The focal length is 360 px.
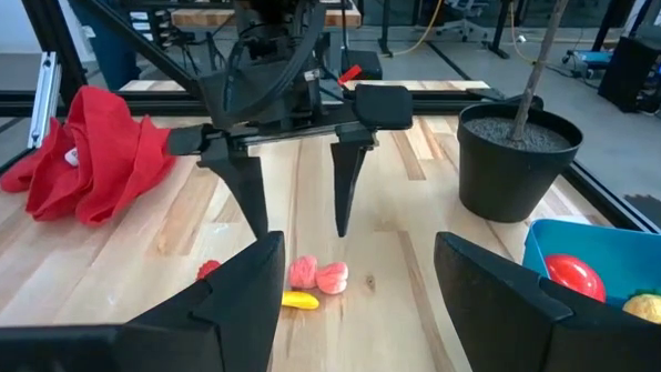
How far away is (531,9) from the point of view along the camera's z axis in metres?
4.419

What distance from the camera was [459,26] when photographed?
426.0 centimetres

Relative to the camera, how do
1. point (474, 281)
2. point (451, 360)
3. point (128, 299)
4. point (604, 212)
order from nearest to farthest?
point (474, 281), point (451, 360), point (128, 299), point (604, 212)

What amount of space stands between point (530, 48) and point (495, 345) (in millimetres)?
4832

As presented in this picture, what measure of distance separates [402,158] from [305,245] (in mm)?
213

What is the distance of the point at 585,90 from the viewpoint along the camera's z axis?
311.6 cm

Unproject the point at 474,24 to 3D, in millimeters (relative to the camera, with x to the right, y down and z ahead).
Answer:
(1709, -1912, 4245)

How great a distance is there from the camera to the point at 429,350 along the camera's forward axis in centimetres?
26.7

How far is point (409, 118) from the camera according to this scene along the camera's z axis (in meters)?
0.235

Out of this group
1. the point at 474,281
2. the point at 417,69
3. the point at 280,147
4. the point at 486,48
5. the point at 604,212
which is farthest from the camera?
the point at 486,48

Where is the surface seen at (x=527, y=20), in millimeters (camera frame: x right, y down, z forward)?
(2478, -2078, 4470)

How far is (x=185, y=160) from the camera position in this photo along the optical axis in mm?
492

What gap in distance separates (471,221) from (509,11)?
180.32 inches

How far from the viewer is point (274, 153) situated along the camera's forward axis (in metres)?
0.511

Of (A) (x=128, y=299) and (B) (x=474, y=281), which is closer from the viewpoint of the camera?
(B) (x=474, y=281)

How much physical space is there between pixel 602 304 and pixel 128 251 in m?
0.378

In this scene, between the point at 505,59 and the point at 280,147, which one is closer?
the point at 280,147

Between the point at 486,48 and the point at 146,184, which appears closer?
the point at 146,184

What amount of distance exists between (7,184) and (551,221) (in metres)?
0.568

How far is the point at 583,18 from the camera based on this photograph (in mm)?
4273

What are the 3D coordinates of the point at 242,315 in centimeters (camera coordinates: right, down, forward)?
(-1.7, 2.4, 6.8)

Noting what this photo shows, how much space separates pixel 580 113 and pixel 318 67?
3.112 m

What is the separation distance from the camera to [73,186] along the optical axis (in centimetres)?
36.1
